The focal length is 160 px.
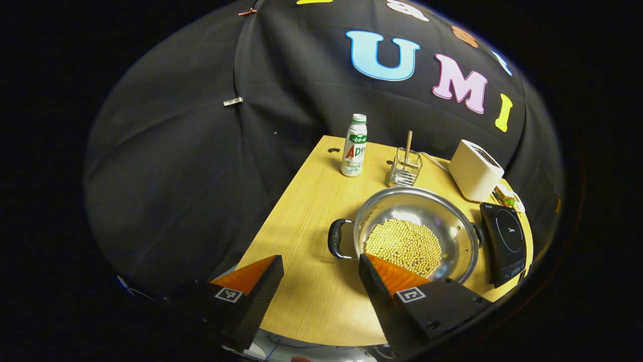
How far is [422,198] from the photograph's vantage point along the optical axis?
32.1 cm

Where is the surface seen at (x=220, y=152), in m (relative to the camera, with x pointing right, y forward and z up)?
(-0.423, 0.572, 0.157)

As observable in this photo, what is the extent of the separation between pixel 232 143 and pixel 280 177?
1.150 ft

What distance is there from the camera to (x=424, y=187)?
446 mm

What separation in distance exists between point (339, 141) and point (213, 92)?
0.59 meters

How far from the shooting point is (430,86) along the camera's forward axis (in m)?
0.47

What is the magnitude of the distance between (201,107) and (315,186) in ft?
1.76

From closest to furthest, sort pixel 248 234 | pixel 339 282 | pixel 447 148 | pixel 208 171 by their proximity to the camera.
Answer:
pixel 339 282 < pixel 208 171 < pixel 447 148 < pixel 248 234

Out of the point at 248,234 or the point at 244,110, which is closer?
the point at 244,110

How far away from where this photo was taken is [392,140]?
0.72 m

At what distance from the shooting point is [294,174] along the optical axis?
0.91m

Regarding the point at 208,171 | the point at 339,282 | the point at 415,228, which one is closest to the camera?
the point at 339,282

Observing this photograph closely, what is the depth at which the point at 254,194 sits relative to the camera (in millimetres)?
845

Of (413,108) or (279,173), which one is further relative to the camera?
(279,173)

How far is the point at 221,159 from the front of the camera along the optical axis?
591 millimetres

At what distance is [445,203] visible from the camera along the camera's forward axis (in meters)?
0.29

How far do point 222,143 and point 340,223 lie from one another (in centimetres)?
60.9

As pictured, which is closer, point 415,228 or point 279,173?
point 415,228

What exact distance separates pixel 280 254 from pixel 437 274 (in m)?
0.32

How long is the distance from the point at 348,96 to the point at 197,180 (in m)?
0.75

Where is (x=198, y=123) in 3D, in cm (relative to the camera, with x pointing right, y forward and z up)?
(-44.9, 42.2, 25.6)

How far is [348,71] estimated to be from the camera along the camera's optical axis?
1.697 ft

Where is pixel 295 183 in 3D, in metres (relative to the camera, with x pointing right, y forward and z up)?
(-0.068, 0.433, 0.007)
